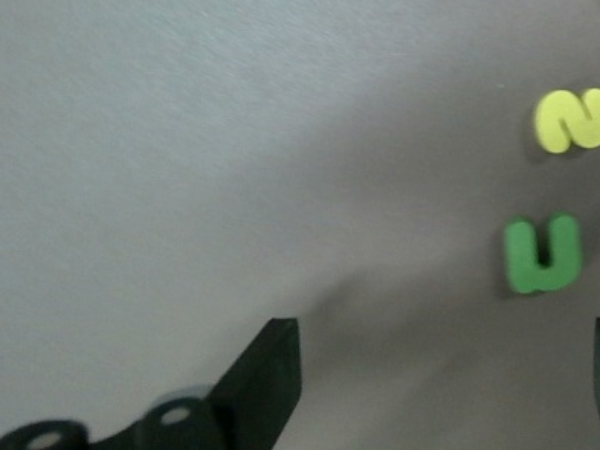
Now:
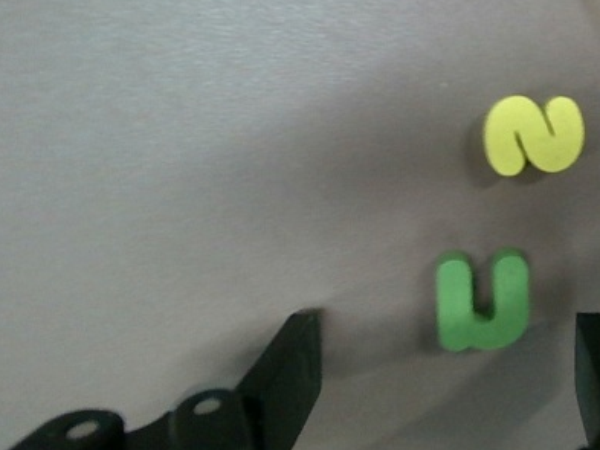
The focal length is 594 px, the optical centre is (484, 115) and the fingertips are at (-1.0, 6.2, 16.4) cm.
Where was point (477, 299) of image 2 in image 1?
[539, 252]
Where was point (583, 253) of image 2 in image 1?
out of view
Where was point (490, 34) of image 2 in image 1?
[534, 42]
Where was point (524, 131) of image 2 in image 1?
[567, 118]
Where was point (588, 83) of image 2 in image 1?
out of view
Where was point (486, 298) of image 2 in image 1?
[546, 250]
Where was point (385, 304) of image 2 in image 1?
[465, 260]
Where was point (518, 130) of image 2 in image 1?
[562, 117]
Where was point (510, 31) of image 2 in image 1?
[549, 39]
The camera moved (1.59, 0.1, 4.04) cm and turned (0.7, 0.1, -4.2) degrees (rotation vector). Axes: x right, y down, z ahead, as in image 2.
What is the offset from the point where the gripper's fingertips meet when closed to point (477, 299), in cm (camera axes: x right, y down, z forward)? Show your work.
In image 1: (539, 252)
Lens distortion: small
With the camera's turn undone = (539, 252) rotated by (-0.7, -0.1, 4.2) degrees = (528, 263)
Parallax in x = 528 - 477 = 51 px
Pixels from centre = 528 - 484 = 44 px
Depth = (focal length * move right - pixels from centre * move ahead) / parallax = (594 * 1.59 - 44 * 4.04) / 51 = (944.46 - 177.76) / 51 = 766.7 / 51 = 15.0 cm
Right of the camera = (x - centre x) * depth / focal length = (477 - 484) * 15.0 / 594 = -0.2 cm
Down from the camera = (y - centre y) * depth / focal length = (299 - 115) * 15.0 / 594 = 4.6 cm
From the fingertips = (right, down, depth) - fingertips = (-0.2, 4.6, 15.0) - (-1.0, 6.2, 16.4) = (0.8, -1.6, -1.4) cm
If I closed now, would that point be between the fingertips? maybe
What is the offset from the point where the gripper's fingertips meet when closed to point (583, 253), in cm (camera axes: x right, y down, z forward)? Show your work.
In image 1: out of view, so can't triangulate
Estimated depth ≈ 15.9 cm
Right of the camera = (x - centre x) * depth / focal length = (583 - 484) * 15.9 / 594 = 2.7 cm
Down from the camera = (y - centre y) * depth / focal length = (253 - 115) * 15.9 / 594 = 3.7 cm
From the fingertips = (right, down, depth) - fingertips = (2.7, 3.7, 15.9) - (-1.0, 6.2, 16.4) = (3.7, -2.5, -0.5) cm
If I closed now, would that point be between the fingertips? no
